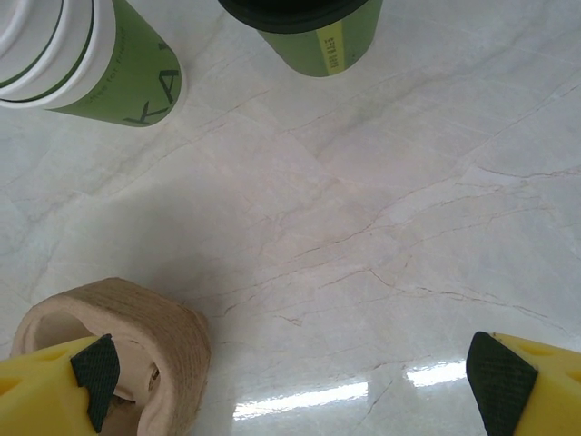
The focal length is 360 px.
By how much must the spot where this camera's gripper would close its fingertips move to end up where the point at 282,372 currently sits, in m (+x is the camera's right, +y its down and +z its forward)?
(-0.004, 0.078, 0.169)

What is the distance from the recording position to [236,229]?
0.27 meters

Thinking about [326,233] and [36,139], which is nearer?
[326,233]

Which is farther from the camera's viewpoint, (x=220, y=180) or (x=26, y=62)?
(x=220, y=180)

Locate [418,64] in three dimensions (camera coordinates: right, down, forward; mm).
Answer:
(87, -101, 233)

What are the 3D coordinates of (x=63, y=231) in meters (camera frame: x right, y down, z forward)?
(-0.188, 0.010, 0.298)

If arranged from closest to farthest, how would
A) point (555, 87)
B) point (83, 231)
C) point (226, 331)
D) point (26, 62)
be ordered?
point (26, 62) < point (555, 87) < point (226, 331) < point (83, 231)

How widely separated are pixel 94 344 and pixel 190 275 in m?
0.19

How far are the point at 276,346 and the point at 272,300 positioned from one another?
3.5cm

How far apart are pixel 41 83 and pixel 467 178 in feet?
0.79

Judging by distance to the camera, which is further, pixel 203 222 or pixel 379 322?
pixel 203 222

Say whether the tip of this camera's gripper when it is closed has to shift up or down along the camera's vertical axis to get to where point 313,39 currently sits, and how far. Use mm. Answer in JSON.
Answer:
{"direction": "up", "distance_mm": 118}

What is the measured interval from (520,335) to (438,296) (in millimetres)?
55

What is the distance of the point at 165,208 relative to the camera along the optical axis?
27.6 cm

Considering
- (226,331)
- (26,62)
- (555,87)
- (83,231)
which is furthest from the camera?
(83,231)

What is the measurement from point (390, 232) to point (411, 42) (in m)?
0.13

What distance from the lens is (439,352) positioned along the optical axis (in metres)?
0.24

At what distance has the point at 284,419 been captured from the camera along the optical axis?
263 mm

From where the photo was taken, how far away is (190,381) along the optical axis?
20.1cm

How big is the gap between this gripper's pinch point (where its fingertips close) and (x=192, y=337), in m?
0.14

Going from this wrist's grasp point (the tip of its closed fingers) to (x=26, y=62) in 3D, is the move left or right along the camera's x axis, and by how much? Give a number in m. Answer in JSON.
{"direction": "left", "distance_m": 0.108}

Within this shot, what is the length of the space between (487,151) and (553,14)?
88mm

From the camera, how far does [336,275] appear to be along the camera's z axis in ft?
0.82

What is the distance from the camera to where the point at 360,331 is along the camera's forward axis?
0.814 ft

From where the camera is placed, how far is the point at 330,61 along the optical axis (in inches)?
8.06

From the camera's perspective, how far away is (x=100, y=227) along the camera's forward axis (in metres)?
0.29

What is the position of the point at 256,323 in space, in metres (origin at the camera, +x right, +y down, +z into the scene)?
(-0.022, 0.077, 0.264)
